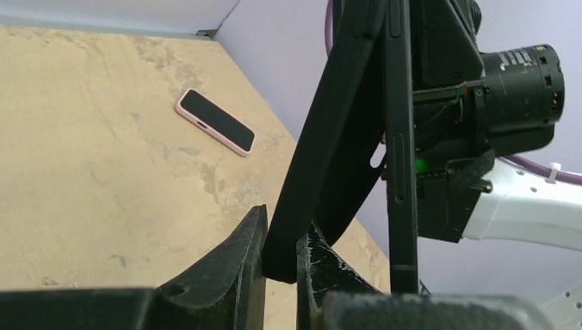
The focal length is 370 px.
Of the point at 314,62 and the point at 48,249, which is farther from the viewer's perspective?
the point at 314,62

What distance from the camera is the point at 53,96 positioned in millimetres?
486

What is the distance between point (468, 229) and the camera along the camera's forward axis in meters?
0.285

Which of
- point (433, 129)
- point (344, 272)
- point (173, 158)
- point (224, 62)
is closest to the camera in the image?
point (344, 272)

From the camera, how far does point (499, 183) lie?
0.910ft

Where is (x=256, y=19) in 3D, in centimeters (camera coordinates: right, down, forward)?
(-7.7, -33.2, 83.8)

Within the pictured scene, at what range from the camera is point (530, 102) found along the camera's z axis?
0.780ft

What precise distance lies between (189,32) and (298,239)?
821mm

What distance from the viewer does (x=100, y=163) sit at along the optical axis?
0.471 meters

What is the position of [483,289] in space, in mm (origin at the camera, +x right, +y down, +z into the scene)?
(380, 245, 720)

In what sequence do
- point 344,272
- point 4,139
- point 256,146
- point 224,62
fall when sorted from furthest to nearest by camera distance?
1. point 224,62
2. point 256,146
3. point 4,139
4. point 344,272

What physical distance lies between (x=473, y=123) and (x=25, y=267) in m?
0.410

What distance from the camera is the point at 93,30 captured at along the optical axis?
0.624 metres

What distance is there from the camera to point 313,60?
786 mm

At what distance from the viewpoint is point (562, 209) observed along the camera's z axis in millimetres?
275

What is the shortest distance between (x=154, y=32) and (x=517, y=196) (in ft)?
2.346

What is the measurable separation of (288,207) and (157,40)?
69.6 centimetres

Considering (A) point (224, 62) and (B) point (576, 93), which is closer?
(B) point (576, 93)

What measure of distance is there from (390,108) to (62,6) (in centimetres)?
65.0

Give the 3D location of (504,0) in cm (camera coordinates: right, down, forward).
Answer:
(35.5, -27.3, 59.4)

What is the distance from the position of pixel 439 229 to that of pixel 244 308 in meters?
0.236

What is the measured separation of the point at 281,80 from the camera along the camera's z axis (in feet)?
2.741

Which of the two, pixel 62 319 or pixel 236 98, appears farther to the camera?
pixel 236 98
